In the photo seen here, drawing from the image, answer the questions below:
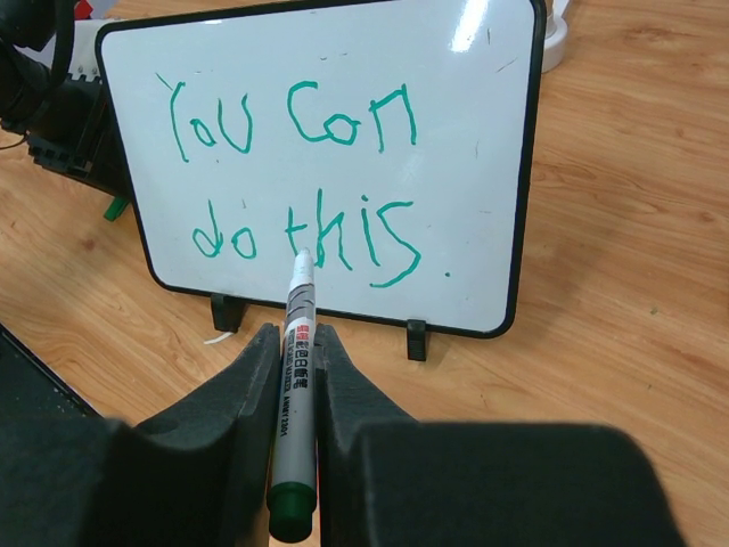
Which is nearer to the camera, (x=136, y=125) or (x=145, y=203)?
(x=136, y=125)

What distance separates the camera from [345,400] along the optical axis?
0.087 m

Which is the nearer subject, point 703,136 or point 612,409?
point 612,409

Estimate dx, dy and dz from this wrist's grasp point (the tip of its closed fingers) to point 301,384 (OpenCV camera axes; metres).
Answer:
(0.005, 0.007, -0.035)

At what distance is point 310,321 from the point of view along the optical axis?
15.0 centimetres

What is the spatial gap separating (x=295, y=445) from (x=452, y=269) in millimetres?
238

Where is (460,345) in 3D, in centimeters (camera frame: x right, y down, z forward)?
(6.9, 5.3, 36.6)

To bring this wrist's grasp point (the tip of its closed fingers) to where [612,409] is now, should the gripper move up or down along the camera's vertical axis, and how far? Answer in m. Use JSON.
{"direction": "down", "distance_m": 0.068}

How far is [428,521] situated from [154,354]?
0.428 metres

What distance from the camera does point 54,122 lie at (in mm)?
398

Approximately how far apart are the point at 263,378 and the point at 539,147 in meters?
0.403

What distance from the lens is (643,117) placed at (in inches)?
17.04

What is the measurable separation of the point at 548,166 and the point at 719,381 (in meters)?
0.199

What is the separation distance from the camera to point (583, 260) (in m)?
0.380

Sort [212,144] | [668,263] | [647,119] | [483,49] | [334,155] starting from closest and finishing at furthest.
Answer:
[483,49], [334,155], [212,144], [668,263], [647,119]

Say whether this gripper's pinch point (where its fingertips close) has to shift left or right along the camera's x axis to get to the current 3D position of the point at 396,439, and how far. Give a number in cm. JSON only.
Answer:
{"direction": "right", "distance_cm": 2.2}

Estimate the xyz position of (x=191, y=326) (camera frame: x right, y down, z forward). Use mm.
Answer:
(-152, 47, 419)

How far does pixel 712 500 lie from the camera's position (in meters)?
0.293

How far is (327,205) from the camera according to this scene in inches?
12.91

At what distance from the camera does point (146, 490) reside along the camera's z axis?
0.042m

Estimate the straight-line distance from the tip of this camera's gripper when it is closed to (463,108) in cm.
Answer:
18.2

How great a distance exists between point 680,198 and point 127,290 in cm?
47.5

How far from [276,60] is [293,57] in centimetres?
1.2

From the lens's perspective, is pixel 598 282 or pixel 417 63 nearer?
pixel 417 63

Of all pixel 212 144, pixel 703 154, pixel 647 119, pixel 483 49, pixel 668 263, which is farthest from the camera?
pixel 647 119

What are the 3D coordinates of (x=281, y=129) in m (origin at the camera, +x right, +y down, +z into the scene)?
(-0.054, -0.093, 0.313)

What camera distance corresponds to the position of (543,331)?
359 mm
